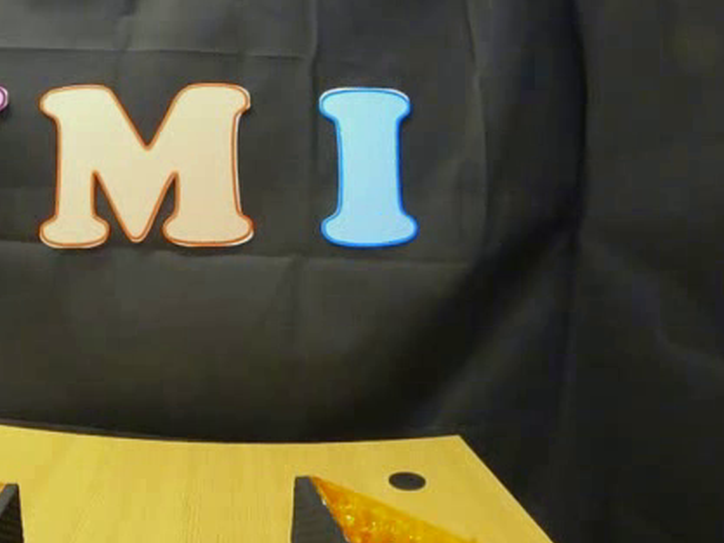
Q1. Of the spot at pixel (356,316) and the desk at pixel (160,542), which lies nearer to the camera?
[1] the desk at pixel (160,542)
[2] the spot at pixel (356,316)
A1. 1

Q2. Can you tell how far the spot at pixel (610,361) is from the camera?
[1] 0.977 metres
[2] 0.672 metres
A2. 1

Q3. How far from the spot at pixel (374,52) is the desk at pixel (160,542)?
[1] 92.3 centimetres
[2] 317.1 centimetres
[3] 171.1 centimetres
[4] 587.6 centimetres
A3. 1

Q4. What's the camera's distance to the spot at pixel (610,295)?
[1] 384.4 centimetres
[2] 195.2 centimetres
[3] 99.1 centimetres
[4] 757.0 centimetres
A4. 3

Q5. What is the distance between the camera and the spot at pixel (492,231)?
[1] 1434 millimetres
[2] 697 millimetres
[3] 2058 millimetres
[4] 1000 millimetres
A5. 4

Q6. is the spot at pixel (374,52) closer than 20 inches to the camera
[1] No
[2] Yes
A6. 1

